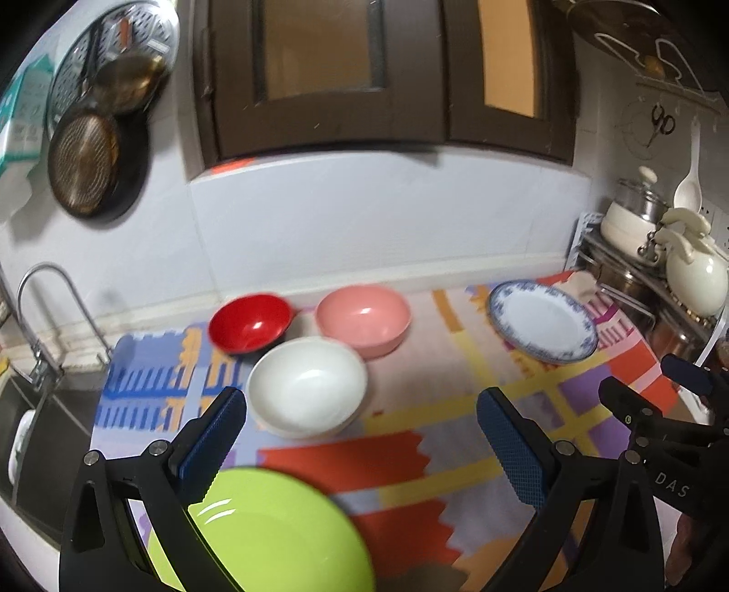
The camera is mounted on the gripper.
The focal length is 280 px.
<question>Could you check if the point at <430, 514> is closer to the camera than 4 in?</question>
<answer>no</answer>
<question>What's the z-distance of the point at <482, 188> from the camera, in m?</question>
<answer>roughly 0.399 m</answer>
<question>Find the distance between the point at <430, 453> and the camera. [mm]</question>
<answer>roughly 260 mm</answer>
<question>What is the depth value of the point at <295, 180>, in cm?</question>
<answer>roughly 34.5 cm</answer>
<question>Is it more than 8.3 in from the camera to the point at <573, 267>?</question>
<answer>yes</answer>
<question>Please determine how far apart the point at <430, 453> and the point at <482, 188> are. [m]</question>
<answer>roughly 0.398 m</answer>
